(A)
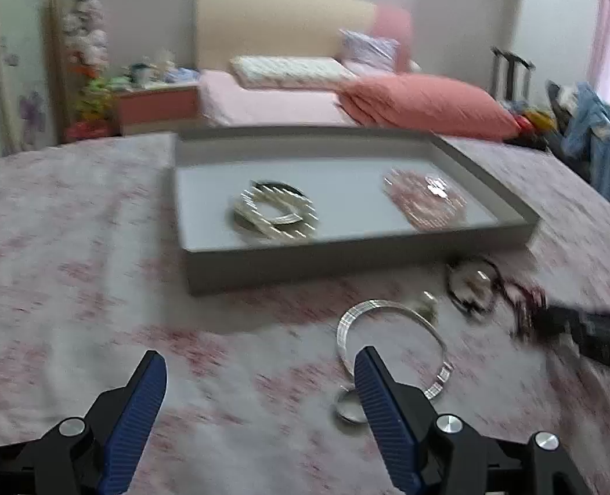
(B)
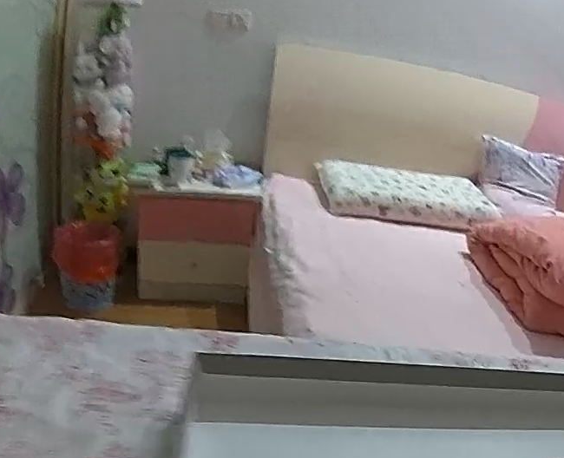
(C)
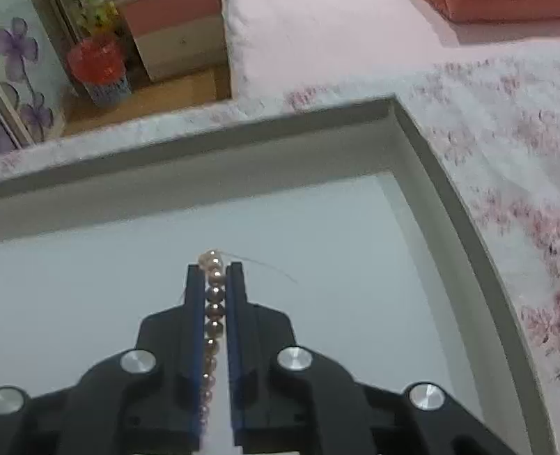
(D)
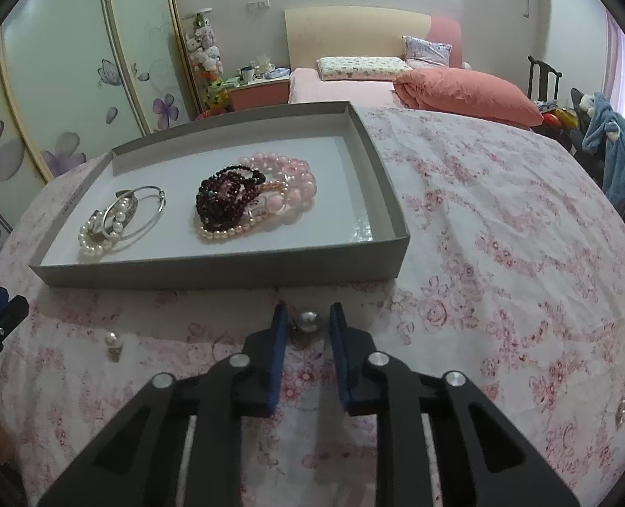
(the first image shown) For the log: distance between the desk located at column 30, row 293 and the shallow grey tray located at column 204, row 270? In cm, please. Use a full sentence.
The desk located at column 30, row 293 and the shallow grey tray located at column 204, row 270 sit about 12.9 cm from each other.
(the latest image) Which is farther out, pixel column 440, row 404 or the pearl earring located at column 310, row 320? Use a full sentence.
Depth comparison of pixel column 440, row 404 and the pearl earring located at column 310, row 320: the farther is the pearl earring located at column 310, row 320.
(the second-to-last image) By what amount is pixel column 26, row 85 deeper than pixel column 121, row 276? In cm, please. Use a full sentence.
Measured from the camera, pixel column 26, row 85 sits behind pixel column 121, row 276 by 128.4 cm.
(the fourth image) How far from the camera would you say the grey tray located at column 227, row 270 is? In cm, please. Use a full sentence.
Seen from the camera, the grey tray located at column 227, row 270 lies at a depth of 12.6 cm.
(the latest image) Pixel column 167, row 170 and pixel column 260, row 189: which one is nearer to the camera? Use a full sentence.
Of pixel column 167, row 170 and pixel column 260, row 189, the lower depth value goes to pixel column 260, row 189.
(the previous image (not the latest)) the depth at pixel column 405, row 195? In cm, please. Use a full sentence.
The distance between the camera and pixel column 405, row 195 comes out to 22.4 cm.
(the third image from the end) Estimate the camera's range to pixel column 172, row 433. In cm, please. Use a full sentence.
Relative to the camera, pixel column 172, row 433 sits at a depth of 29.3 cm.
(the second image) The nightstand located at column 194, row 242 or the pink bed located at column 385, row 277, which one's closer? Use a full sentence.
Measured from the camera, the closer of the pink bed located at column 385, row 277 and the nightstand located at column 194, row 242 is the pink bed.
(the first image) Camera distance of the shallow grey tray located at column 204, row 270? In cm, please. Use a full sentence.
The shallow grey tray located at column 204, row 270 lies at roughly 20.3 cm from the camera.
